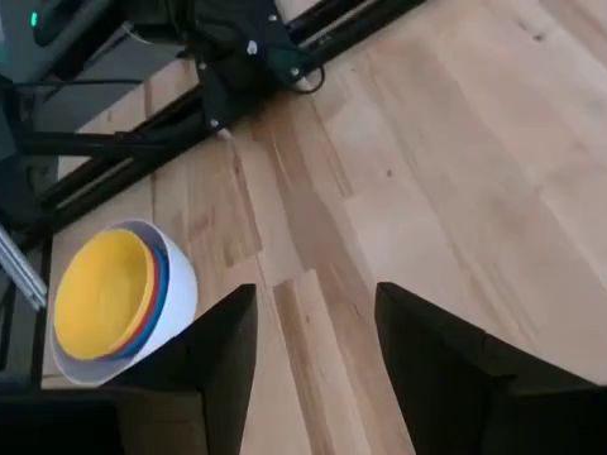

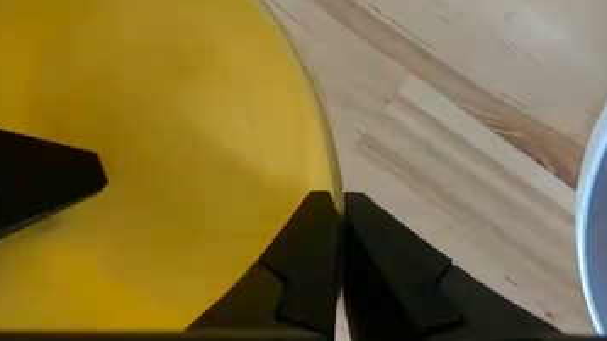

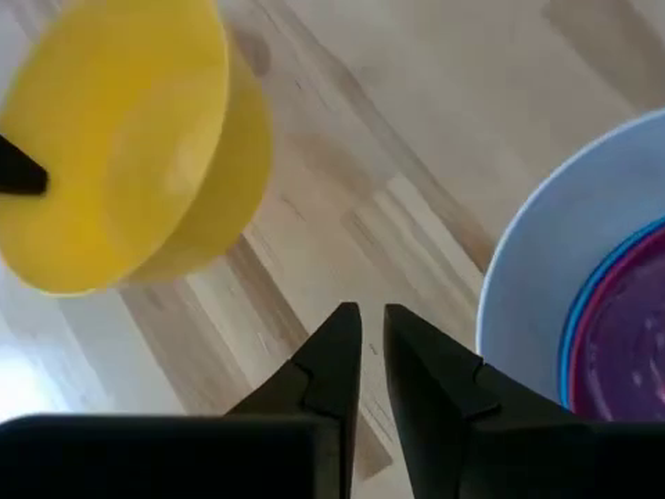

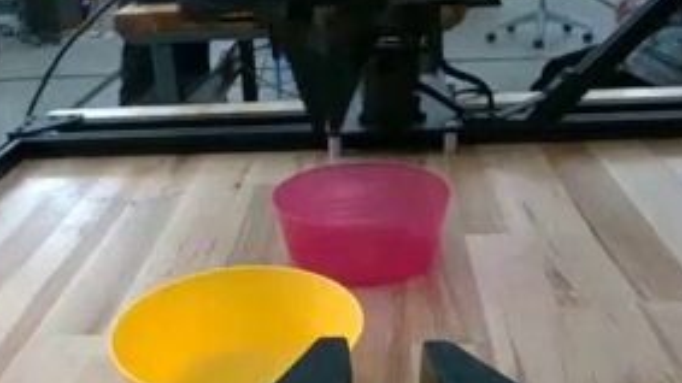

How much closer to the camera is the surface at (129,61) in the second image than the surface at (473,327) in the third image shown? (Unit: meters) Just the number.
0.073
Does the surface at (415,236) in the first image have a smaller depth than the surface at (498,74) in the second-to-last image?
no
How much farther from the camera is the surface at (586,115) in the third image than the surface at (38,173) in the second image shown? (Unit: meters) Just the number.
0.066
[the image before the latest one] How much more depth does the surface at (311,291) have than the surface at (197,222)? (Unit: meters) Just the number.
0.092
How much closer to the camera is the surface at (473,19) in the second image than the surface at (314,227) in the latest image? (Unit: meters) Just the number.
0.265
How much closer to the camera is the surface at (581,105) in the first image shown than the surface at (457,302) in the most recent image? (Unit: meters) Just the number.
0.153
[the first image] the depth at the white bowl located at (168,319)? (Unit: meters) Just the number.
0.348
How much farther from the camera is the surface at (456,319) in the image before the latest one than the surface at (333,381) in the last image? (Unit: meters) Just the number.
0.126
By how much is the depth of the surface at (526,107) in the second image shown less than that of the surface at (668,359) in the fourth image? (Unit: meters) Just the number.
0.191
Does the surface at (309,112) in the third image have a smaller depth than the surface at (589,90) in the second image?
no
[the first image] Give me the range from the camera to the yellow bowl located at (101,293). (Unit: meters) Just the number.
0.386
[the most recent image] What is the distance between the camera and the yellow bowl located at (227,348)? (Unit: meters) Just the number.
0.413
